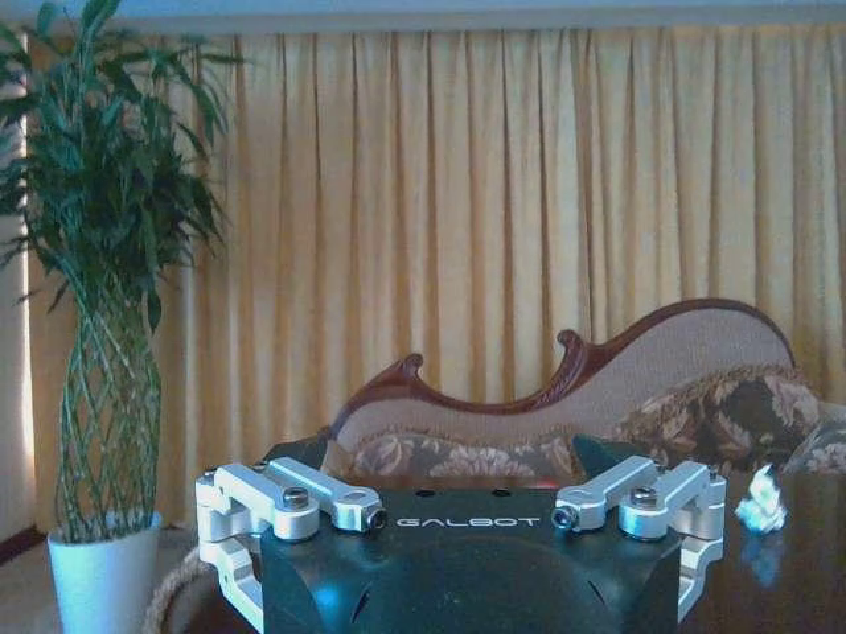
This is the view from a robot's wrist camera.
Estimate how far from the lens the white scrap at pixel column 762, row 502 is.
0.502 metres.

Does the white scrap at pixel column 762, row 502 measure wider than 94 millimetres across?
Nope.

